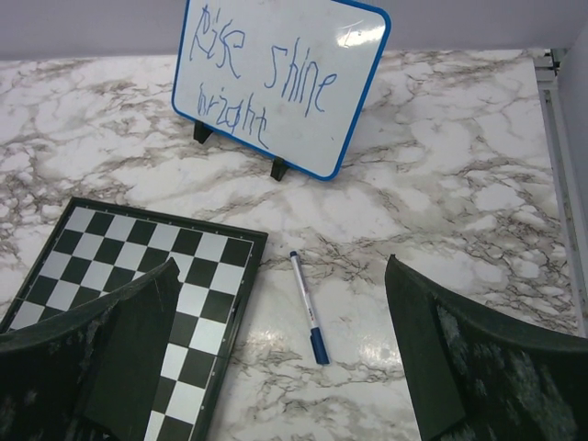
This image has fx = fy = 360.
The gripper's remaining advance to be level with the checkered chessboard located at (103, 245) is 21.5 cm.
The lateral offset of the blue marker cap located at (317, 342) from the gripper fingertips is 3.1 cm to the right.
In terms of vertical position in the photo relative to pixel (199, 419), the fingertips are further up.
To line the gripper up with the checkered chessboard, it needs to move 25.9 cm to the left.
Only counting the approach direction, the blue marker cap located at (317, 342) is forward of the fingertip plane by 7.9 cm.
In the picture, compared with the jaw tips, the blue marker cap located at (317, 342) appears lower.
